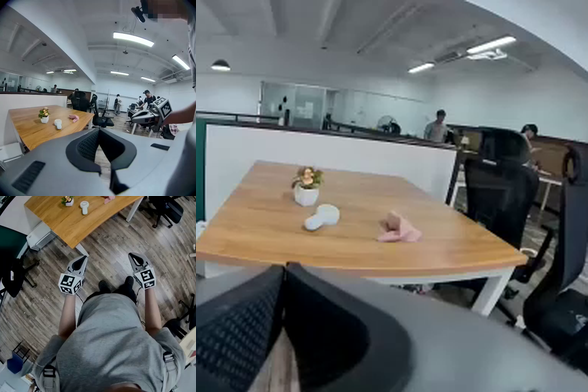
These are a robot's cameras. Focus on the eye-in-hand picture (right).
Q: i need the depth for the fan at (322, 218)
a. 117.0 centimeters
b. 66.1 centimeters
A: b
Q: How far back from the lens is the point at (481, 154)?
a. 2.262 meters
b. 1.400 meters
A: b
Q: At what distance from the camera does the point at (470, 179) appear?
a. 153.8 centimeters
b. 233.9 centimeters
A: a
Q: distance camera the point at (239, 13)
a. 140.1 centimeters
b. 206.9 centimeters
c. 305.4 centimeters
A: c
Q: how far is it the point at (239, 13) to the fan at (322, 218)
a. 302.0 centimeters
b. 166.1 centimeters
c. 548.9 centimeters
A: c
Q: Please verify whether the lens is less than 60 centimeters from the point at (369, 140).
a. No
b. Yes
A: a
